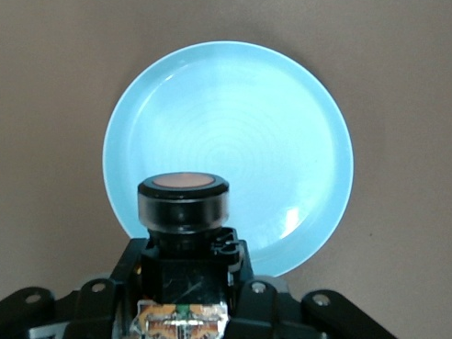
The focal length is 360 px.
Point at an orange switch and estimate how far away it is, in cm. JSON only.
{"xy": [184, 200], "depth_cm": 12.8}
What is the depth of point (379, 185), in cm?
27.3
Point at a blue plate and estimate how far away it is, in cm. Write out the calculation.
Position in the image: (230, 147)
Endpoints: (110, 118), (351, 184)
Span in the image = √((351 - 110)² + (184 - 118)²) = 250 px
Physical span ≈ 18.5 cm
Depth = focal length × physical span / span in the image = 360 × 18.5 / 250 = 26.6 cm
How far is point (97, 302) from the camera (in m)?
0.11
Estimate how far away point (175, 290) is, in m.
0.13
